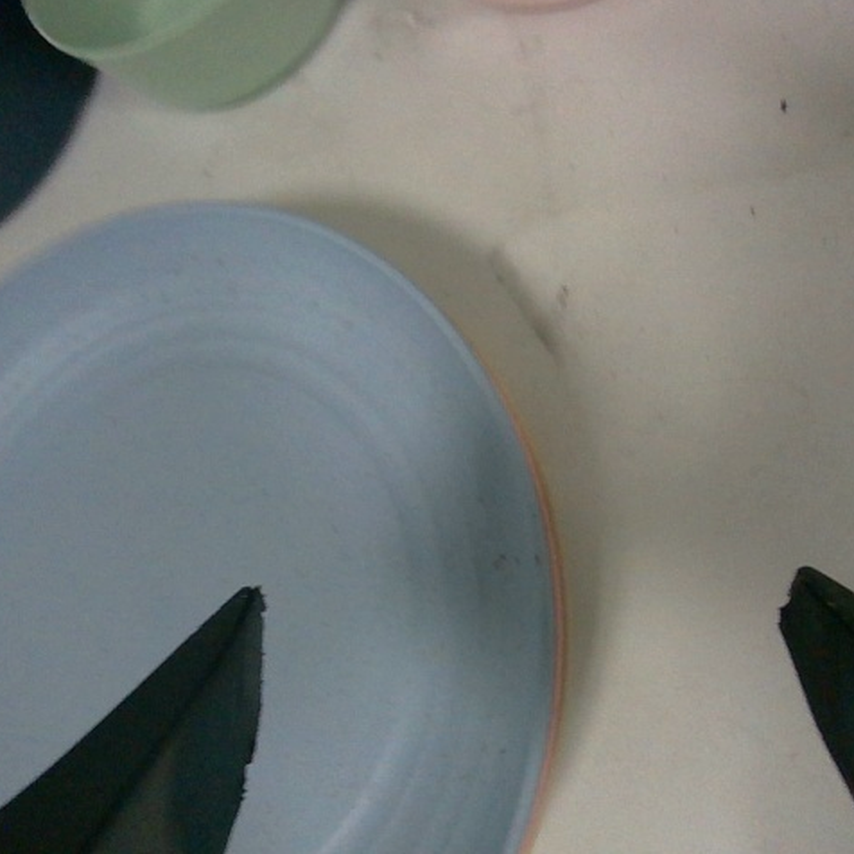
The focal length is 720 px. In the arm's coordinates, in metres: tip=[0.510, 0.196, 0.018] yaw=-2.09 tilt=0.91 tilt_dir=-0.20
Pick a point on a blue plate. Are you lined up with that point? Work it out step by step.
Blue plate: pixel (205, 404)
Spot straight below the gripper: (589, 626)
Offset right in the image ~ -0.113 m
Offset up in the image ~ 0.068 m
Image right, in the arm's axes = (cos(yaw), sin(yaw)) = (cos(-2.09), sin(-2.09)) = (-0.496, -0.868)
Image up, in the arm's axes = (-sin(yaw), cos(yaw)) = (0.868, -0.496)
Move = offset right * image right + offset up * image up = -0.113 * (-0.496, -0.868) + 0.068 * (0.868, -0.496) = (0.115, 0.064) m
New position = tip + move = (0.510, 0.196) + (0.115, 0.064) = (0.625, 0.260) m
Distance to move = sqrt(0.115**2 + 0.064**2) = 0.132 m
Lined up (within 0.02 m)? 0.132 >= 0.02, so no
